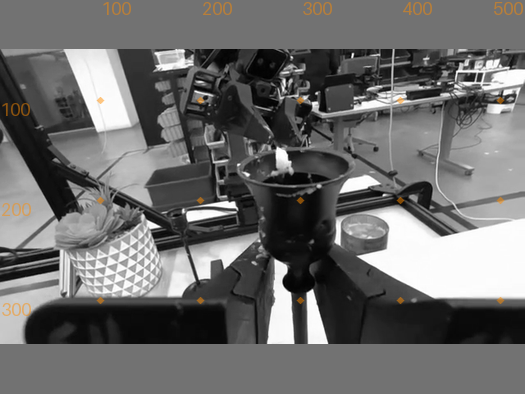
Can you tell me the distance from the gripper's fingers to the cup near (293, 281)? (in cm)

2.1 cm

